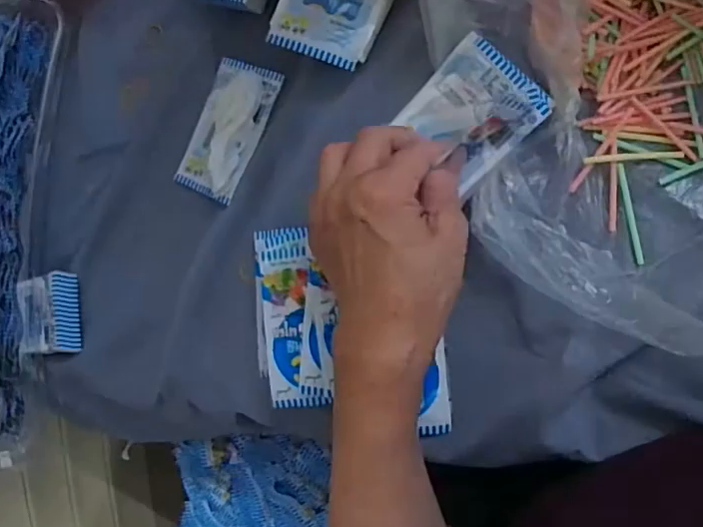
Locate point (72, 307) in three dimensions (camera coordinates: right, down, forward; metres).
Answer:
(-0.266, 0.037, 0.534)

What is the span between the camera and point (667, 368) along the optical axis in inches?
12.51

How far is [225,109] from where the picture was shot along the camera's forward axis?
467 millimetres

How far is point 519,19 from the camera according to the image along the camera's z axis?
35.6 cm

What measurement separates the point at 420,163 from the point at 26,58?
0.463m

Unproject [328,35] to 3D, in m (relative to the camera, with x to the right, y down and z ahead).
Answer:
(-0.022, -0.152, 0.399)

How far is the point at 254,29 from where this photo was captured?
46.6cm

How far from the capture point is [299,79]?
1.442ft

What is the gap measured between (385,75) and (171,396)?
30.1 centimetres

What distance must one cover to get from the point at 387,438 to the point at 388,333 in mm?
56

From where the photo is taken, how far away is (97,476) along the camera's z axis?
88.7 cm

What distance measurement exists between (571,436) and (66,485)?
77.5cm

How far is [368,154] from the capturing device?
0.328 metres

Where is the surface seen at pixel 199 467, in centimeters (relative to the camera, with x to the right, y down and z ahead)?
(-19.1, 23.0, 68.6)

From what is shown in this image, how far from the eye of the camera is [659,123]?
0.327 m

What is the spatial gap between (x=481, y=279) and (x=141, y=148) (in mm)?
314

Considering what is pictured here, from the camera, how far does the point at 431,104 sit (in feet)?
1.240
